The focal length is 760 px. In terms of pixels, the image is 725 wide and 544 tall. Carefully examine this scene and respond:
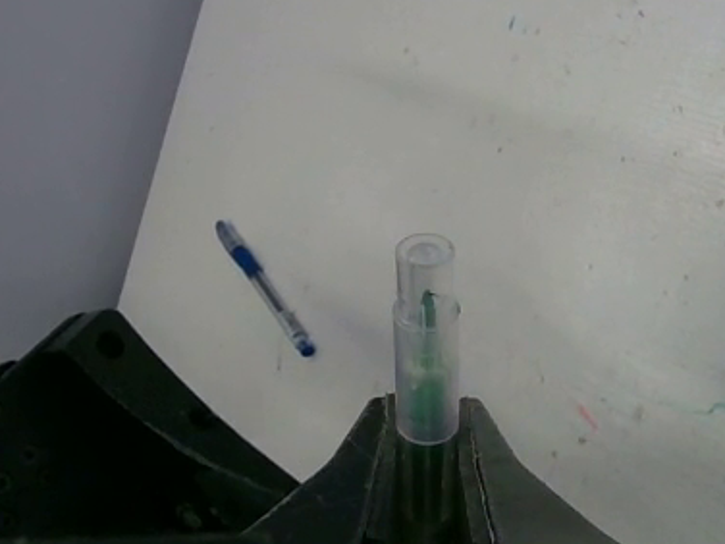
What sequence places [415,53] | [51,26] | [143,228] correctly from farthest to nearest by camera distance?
[143,228] → [51,26] → [415,53]

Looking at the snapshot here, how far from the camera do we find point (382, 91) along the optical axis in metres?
0.446

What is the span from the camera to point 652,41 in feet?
1.010

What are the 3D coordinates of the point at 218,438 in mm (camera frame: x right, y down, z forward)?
(-39, 46, 211)

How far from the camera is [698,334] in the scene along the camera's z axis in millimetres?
276

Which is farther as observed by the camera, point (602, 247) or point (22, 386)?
point (602, 247)

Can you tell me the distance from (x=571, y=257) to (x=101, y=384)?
0.669ft

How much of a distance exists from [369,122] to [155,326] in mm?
292

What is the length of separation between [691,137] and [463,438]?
22.1 centimetres

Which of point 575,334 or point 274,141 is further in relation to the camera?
point 274,141

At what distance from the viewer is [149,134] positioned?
0.711 meters

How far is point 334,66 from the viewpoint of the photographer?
0.488m

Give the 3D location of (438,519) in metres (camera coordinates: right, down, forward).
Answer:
(0.013, 0.041, 0.124)

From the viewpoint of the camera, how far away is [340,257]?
0.456 m

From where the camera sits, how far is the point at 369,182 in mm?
445

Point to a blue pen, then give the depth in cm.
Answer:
[267, 290], 51.2 cm

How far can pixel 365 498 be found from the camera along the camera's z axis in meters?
0.093

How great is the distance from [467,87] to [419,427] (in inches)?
11.73
